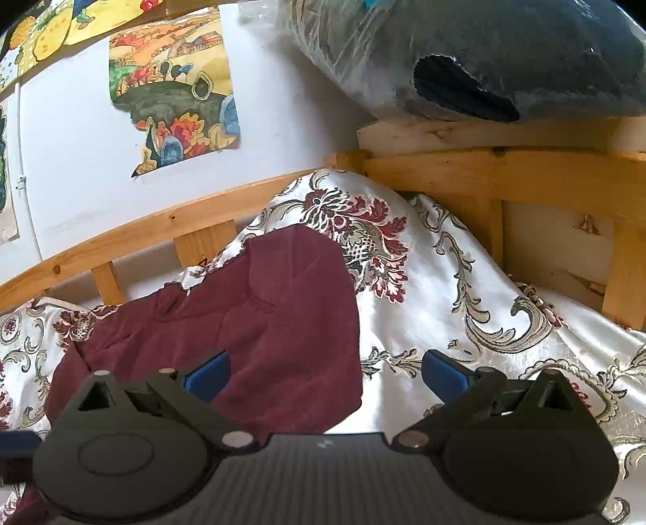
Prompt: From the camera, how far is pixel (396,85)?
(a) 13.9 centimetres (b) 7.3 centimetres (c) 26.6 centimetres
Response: (c)

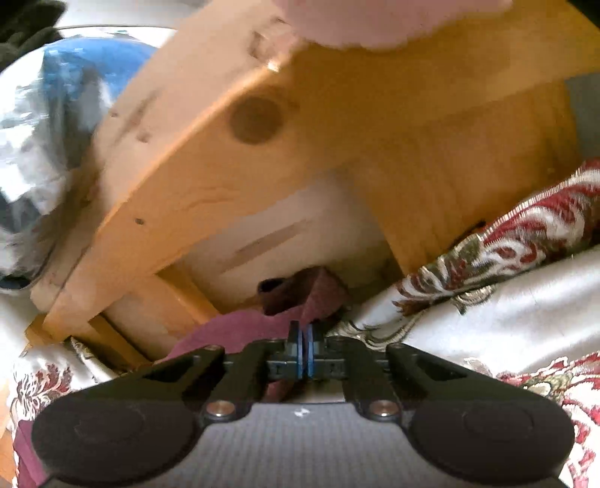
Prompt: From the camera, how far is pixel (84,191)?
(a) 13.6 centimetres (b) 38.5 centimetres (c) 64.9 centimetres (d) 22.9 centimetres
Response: (a)

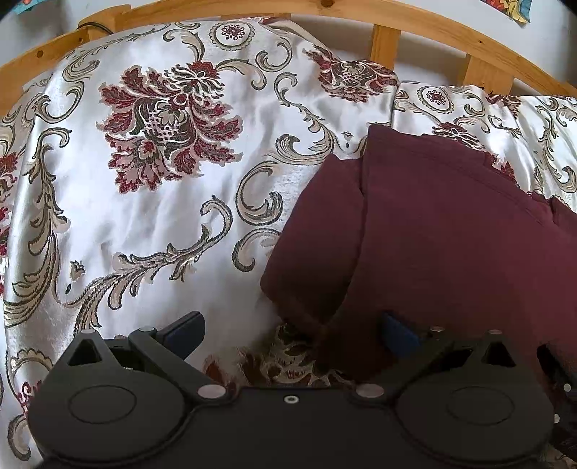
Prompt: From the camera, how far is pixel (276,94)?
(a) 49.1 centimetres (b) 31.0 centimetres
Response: (b)

